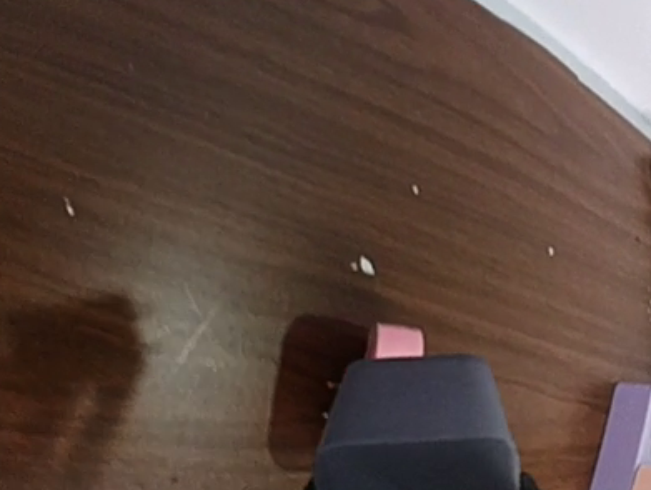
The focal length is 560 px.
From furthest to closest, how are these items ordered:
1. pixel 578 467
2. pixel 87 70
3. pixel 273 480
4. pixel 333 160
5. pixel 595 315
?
pixel 595 315 → pixel 578 467 → pixel 333 160 → pixel 273 480 → pixel 87 70

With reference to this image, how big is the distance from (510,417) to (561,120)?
0.195m

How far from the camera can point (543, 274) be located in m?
0.314

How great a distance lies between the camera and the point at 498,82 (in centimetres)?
30.9

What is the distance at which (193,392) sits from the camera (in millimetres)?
202

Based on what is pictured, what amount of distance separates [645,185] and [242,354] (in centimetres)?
35.7

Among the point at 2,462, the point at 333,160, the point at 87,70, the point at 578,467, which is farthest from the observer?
the point at 578,467

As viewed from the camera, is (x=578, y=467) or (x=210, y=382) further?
(x=578, y=467)

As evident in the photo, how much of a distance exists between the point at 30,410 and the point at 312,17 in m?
0.200

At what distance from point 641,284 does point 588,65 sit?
0.571 ft

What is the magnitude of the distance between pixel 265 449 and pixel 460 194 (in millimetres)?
159

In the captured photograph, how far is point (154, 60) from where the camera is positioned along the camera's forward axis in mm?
204

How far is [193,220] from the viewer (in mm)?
209

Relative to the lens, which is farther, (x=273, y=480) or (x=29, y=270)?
(x=273, y=480)

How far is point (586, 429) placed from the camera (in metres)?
0.328

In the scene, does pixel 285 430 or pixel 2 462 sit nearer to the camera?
pixel 2 462

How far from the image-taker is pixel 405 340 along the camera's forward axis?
0.204 meters

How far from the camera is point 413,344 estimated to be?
0.205 m

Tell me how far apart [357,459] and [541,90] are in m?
0.320

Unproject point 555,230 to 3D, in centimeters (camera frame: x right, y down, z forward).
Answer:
(14.1, -0.8, 32.4)

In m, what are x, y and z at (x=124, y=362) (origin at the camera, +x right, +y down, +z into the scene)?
(-0.072, 0.042, 0.190)

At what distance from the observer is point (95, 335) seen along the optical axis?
0.186 m

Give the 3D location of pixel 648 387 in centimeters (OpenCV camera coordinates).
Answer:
(21.6, 10.1, 32.8)
